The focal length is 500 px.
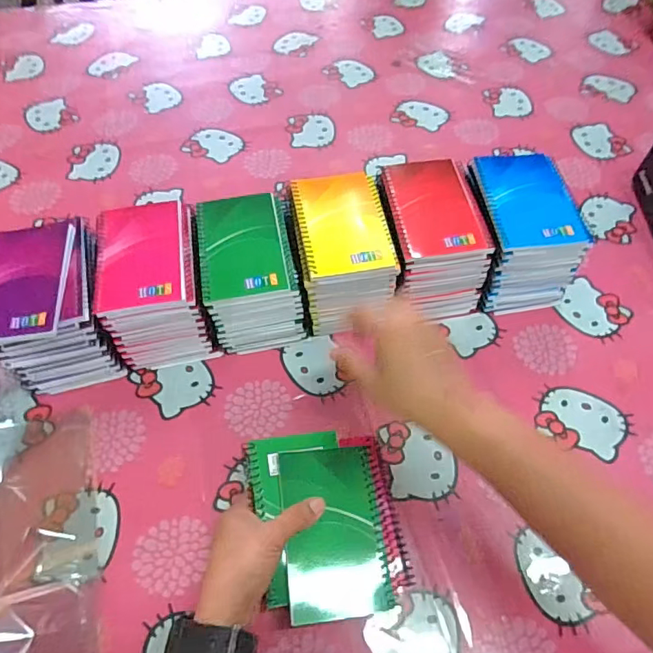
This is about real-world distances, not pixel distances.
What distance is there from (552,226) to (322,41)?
618mm

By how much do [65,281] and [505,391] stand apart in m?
0.455

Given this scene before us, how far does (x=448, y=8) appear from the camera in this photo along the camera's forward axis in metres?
0.962

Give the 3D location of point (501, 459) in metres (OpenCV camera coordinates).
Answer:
(0.117, 0.089, 0.335)

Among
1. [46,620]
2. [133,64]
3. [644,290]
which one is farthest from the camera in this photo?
[133,64]

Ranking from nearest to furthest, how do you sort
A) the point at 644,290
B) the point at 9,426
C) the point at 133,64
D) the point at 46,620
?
the point at 46,620
the point at 9,426
the point at 644,290
the point at 133,64

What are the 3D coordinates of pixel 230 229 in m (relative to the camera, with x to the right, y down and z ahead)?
(-0.098, -0.099, 0.510)

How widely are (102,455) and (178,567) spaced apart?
0.433ft

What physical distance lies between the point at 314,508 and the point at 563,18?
3.290ft

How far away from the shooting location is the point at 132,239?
0.507 meters

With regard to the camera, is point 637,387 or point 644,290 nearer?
point 637,387

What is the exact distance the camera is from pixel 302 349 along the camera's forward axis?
552 millimetres

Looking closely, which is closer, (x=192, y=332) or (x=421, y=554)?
(x=421, y=554)

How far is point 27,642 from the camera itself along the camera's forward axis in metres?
0.404

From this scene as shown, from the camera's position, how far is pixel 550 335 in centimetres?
56.5

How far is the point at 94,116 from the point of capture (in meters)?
0.774

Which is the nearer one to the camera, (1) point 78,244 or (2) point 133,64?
(1) point 78,244

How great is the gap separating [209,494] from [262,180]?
42.7 centimetres

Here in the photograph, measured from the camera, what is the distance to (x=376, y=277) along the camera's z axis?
483 mm

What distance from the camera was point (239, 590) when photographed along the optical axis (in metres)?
0.358

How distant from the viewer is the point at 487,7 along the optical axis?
96.0cm

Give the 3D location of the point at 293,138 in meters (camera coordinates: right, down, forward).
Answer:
(-0.049, -0.281, 0.748)

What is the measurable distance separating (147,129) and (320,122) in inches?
10.25
